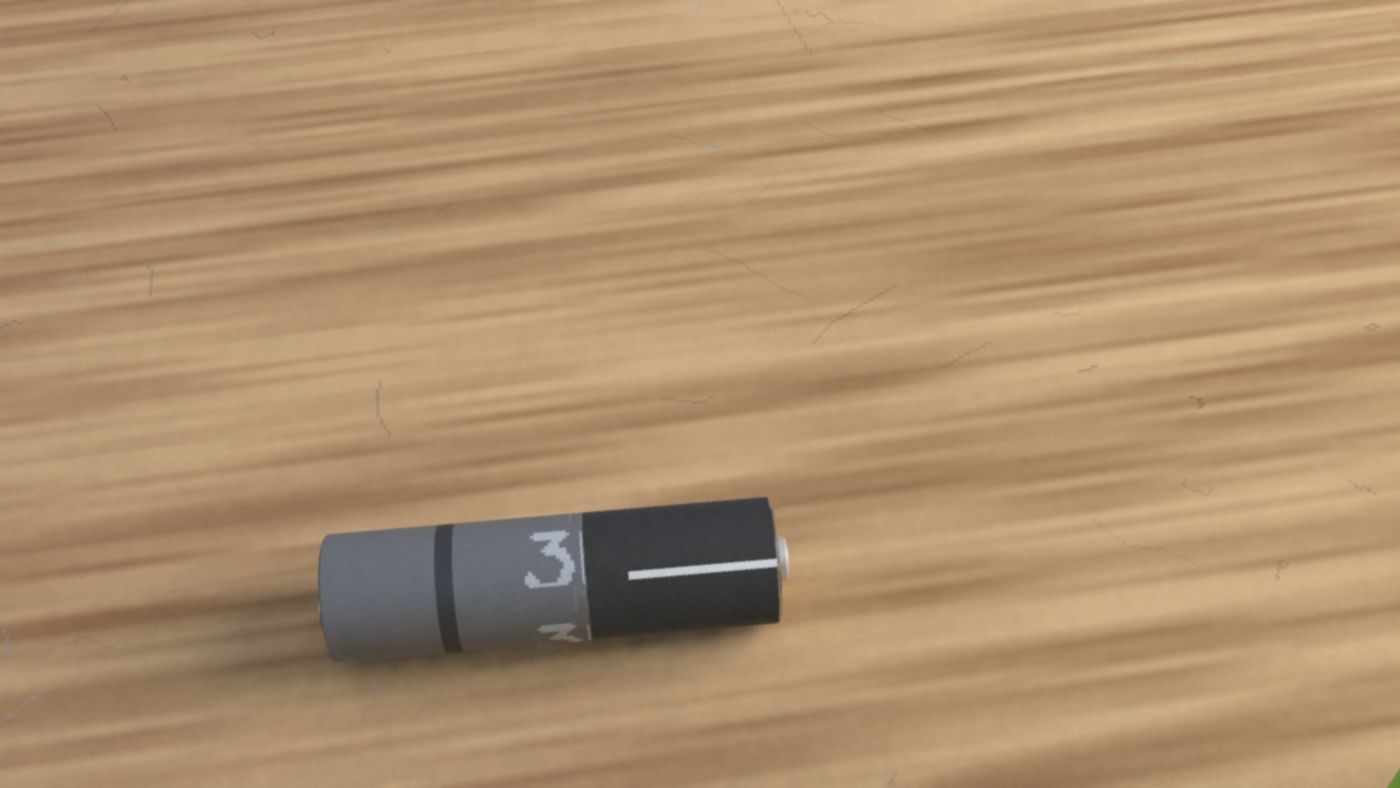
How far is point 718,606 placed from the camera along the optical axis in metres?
0.182

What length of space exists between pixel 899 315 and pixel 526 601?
69 millimetres

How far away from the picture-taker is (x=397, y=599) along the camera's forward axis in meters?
0.179

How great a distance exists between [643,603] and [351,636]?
3.2cm

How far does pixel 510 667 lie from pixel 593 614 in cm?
1.4

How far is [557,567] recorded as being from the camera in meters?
0.180

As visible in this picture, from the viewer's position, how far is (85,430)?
21.2 cm

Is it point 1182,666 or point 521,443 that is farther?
point 521,443

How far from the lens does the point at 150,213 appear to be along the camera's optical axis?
23.7 centimetres

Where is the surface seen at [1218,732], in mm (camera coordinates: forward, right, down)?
(182, 56, 37)

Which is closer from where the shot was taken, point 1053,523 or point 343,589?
point 343,589

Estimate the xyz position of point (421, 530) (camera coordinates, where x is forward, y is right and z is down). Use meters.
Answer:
(0.185, -0.031, 0.015)

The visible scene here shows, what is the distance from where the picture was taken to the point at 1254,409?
0.689 ft

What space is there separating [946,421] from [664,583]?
0.159 ft

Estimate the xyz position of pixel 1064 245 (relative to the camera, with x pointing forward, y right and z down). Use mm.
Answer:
(229, 50, -20)

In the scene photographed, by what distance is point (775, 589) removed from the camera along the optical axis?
0.182 meters

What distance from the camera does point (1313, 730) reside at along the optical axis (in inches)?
7.14

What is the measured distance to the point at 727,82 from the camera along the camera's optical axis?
25.3 centimetres
